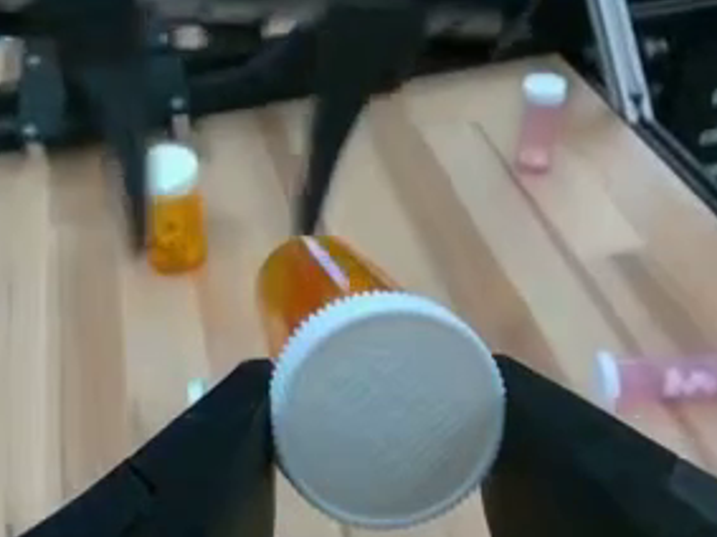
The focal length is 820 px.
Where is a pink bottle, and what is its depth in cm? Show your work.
Pixel: (545, 84)
Endpoints: (535, 172), (546, 71)
Size in pixels = sqrt((546 - 535)^2 + (172 - 71)^2) = 102 px
Physical size: about 6.6 cm
Distance = focal length * physical size / size in pixels = 820 * 6.6 / 102 = 53.1 cm
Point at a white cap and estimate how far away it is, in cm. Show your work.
Pixel: (386, 381)
Endpoints: (387, 292), (387, 525)
Size in pixels = 525 - 292 = 233 px
Physical size: about 2.6 cm
Distance = focal length * physical size / size in pixels = 820 * 2.6 / 233 = 9.2 cm
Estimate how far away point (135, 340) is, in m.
0.46
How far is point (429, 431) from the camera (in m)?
0.09
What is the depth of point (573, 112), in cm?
59.9
